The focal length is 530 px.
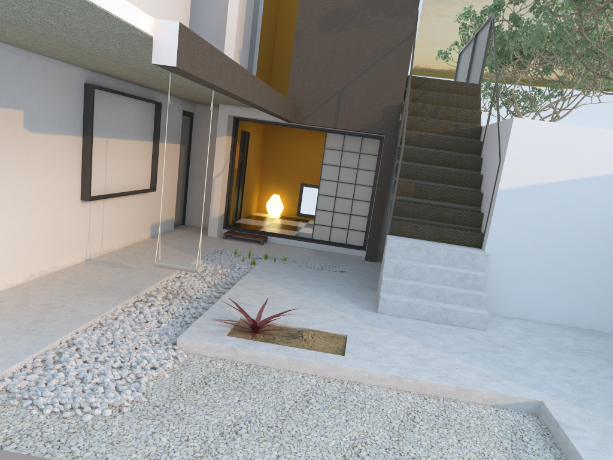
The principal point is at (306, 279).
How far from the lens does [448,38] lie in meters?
18.7

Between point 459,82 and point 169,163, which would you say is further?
point 169,163

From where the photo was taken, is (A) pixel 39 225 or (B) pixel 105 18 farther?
(A) pixel 39 225

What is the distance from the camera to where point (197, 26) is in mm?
9113

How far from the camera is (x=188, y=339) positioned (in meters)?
4.26

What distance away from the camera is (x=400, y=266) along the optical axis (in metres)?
5.97

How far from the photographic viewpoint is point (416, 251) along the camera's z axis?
20.0ft

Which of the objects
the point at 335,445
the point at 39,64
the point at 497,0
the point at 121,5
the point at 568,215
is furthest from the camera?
the point at 497,0

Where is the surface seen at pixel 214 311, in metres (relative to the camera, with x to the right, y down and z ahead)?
(-0.88, 0.30, 5.04)

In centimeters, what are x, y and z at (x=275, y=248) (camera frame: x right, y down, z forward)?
(-53, -53, 886)

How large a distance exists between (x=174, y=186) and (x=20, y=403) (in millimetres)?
6252

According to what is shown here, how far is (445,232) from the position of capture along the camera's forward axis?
20.9 feet

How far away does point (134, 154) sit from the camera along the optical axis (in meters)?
7.23

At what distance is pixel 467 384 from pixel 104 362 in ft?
9.05

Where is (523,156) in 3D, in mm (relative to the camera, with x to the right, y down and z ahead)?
(2420, -1382, 5894)

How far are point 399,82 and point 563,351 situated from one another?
4642 millimetres

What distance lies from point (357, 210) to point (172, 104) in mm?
3471

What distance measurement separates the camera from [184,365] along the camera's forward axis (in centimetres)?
404

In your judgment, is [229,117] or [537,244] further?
[229,117]

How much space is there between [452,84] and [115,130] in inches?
195

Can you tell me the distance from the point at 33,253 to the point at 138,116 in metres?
2.71

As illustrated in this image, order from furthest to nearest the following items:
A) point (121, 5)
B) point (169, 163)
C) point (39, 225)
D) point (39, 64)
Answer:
point (169, 163)
point (39, 225)
point (39, 64)
point (121, 5)

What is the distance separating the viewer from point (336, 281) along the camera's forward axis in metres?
6.89
